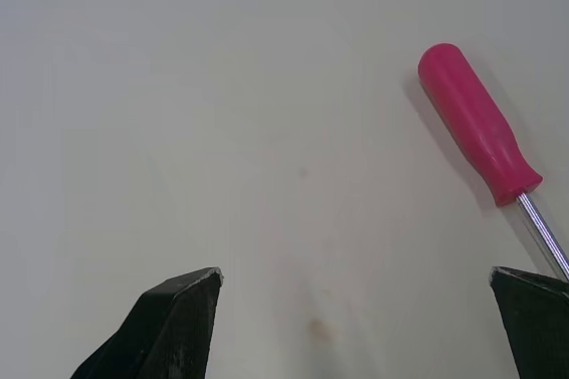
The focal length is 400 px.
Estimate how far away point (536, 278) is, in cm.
8.6
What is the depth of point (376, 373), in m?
0.173
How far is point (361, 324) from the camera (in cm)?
17.9
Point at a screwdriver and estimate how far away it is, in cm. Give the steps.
Location: (488, 140)
Edges: (486, 180), (523, 157)
Size in the image = sqrt((523 - 486)^2 + (180 - 157)^2) = 44 px
Actual size: about 1.9 cm
Distance = focal length * actual size / size in the image = 400 * 1.9 / 44 = 17.3 cm
